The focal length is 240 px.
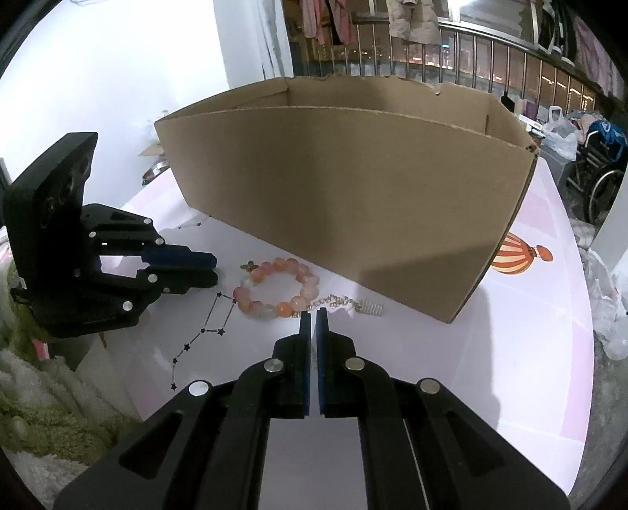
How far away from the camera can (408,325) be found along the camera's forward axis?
13.7cm

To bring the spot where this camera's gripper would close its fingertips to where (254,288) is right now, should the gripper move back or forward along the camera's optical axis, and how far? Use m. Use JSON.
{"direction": "forward", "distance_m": 0.041}

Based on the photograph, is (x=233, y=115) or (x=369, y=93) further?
(x=369, y=93)

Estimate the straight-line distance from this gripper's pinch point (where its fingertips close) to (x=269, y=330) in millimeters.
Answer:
34

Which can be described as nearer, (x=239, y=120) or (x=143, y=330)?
(x=239, y=120)

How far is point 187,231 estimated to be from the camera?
0.232 meters

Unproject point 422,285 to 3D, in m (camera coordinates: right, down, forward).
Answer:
(0.062, 0.014, 0.125)

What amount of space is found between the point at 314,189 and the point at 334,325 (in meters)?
0.081

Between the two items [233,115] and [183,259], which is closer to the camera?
[233,115]

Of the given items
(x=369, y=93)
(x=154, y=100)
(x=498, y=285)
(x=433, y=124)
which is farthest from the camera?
(x=154, y=100)

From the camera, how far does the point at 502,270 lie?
0.490ft

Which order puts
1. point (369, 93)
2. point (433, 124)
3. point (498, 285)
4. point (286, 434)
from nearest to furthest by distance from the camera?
1. point (433, 124)
2. point (286, 434)
3. point (498, 285)
4. point (369, 93)

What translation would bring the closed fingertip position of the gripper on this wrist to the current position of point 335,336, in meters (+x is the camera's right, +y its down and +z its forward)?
(0.009, -0.004, -0.030)

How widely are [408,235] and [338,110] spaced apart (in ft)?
0.213

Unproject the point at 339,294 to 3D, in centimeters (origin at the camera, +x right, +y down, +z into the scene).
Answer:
(1.9, 2.3, 15.9)

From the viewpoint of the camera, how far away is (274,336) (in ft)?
0.472

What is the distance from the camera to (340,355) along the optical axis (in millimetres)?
87

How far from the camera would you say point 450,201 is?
82 mm

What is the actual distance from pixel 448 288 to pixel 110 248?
233 millimetres

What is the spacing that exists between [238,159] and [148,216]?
0.218 m

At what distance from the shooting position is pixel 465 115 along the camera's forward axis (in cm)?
19.2

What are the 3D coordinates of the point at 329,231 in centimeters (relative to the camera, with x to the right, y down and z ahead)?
(1.1, -1.7, 14.2)

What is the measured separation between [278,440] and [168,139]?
26.1cm

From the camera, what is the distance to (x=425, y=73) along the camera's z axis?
143.4 cm

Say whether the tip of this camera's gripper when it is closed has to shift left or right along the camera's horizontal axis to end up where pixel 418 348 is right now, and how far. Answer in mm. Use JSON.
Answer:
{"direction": "right", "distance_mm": 62}

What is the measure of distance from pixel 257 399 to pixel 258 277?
0.393 ft

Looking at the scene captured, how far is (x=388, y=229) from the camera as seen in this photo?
0.371 feet
